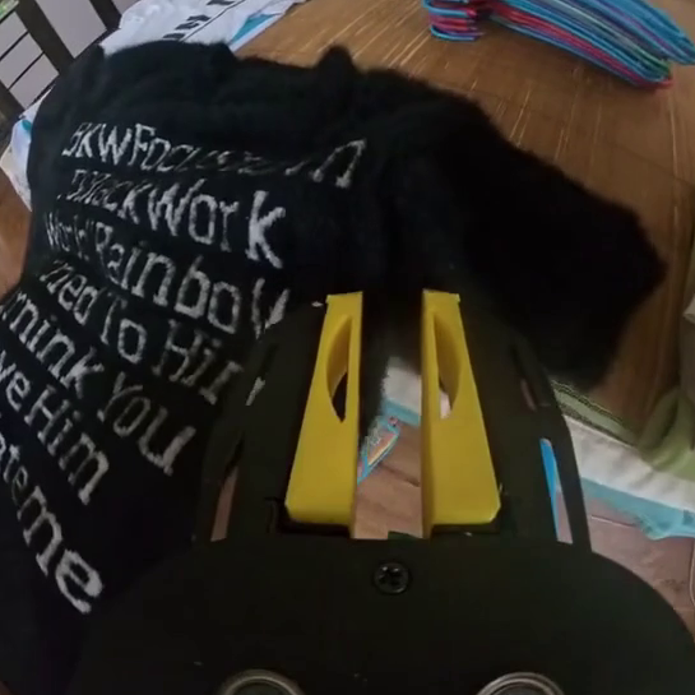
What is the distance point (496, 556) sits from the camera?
5.0cm

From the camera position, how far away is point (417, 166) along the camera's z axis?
0.223 metres

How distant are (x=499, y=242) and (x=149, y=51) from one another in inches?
24.53

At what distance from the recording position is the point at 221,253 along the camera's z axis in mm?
291

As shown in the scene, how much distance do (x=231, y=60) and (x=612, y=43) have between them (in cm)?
56.2

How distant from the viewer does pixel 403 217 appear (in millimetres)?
227

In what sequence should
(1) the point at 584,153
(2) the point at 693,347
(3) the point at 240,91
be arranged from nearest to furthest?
1. (2) the point at 693,347
2. (1) the point at 584,153
3. (3) the point at 240,91

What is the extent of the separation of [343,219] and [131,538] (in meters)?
0.290

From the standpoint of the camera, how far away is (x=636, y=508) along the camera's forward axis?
245 millimetres

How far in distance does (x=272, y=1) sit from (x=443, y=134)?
60.7 cm

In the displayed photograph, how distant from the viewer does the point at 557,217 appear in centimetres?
22.1

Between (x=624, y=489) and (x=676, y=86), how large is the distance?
636 millimetres

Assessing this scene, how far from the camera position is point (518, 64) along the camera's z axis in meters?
0.362

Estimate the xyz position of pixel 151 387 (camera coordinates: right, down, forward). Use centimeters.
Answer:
(-17.7, 3.9, 29.9)

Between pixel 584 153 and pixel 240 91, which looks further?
pixel 240 91

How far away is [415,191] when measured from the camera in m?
0.222

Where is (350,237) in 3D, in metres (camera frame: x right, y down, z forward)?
(0.001, -0.079, 0.251)

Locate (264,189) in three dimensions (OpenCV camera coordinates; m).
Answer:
(-0.073, -0.132, 0.280)

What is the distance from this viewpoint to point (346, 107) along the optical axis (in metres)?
0.319

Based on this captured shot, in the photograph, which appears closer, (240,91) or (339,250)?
(339,250)

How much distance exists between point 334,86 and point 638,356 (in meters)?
0.430

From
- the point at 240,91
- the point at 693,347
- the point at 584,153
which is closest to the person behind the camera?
the point at 693,347

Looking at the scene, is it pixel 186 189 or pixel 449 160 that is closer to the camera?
pixel 449 160
